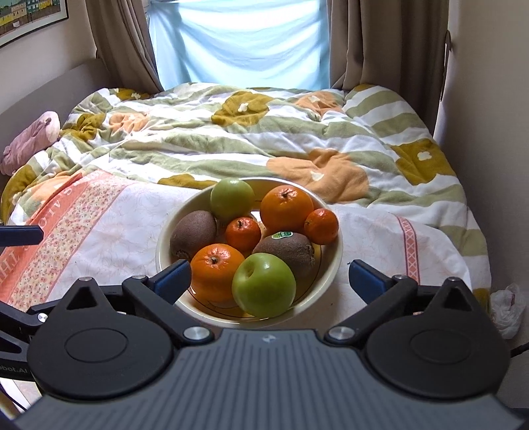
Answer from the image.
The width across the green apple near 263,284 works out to 5.1 centimetres.
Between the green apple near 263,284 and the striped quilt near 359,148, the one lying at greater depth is the striped quilt.
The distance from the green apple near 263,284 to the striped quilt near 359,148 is 62.5 centimetres.
